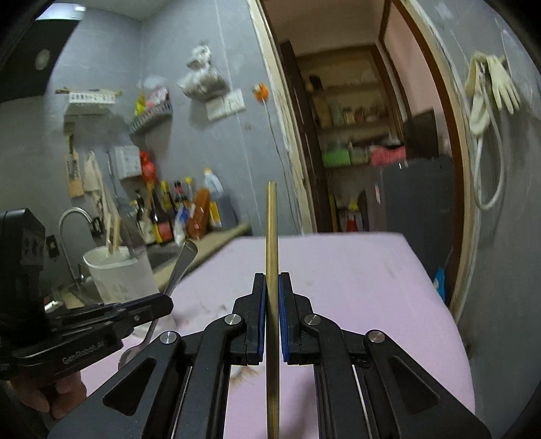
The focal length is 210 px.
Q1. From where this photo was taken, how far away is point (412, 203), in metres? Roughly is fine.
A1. 0.91 m

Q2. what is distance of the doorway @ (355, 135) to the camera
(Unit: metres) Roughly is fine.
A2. 1.70 m

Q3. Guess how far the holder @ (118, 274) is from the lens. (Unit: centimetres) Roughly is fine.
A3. 22 cm

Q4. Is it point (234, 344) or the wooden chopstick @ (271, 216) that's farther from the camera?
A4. the wooden chopstick @ (271, 216)

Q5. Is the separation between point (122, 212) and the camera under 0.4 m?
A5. no

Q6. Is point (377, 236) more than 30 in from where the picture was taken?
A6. no

